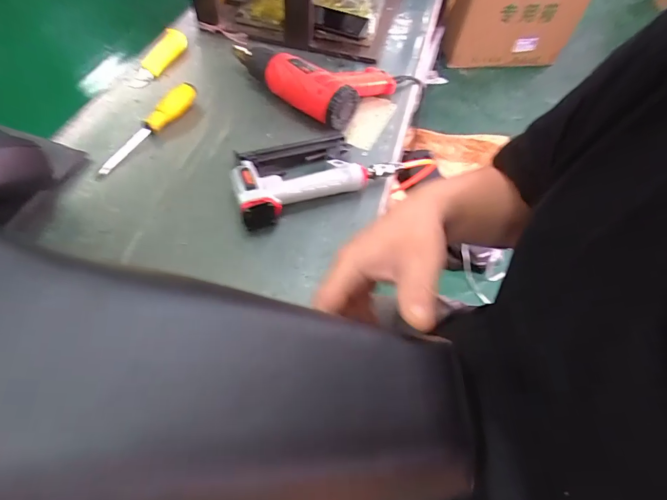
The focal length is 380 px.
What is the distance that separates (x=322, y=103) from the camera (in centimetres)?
59.7

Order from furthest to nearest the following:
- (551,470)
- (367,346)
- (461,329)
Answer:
(461,329) > (551,470) > (367,346)

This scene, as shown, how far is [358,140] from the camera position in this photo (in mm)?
659

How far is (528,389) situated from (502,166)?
227 millimetres

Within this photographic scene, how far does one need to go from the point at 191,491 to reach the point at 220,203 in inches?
16.83

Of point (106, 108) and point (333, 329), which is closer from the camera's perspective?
point (333, 329)

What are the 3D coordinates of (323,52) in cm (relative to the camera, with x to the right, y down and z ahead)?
(-2.1, -41.1, 77.9)

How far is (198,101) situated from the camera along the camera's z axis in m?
0.65

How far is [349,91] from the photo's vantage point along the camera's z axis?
59.2cm

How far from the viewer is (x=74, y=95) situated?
1.23 meters

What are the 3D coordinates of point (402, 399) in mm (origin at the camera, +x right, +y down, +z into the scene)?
(38, 83, 209)

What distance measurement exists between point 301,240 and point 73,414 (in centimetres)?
37.5

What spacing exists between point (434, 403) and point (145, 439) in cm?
14.9

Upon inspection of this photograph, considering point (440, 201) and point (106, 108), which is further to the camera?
point (106, 108)

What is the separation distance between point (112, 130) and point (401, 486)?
2.129 feet

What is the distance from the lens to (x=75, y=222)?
494mm

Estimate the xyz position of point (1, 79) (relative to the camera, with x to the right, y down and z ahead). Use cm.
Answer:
(-95.1, -48.9, 102.8)

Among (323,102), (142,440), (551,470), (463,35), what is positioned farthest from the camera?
(463,35)

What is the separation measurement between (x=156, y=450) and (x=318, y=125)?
56.9 cm

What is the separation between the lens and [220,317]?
0.669ft

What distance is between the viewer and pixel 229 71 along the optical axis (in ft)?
2.41

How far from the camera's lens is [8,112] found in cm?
108.5

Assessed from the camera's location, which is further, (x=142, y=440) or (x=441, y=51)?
(x=441, y=51)
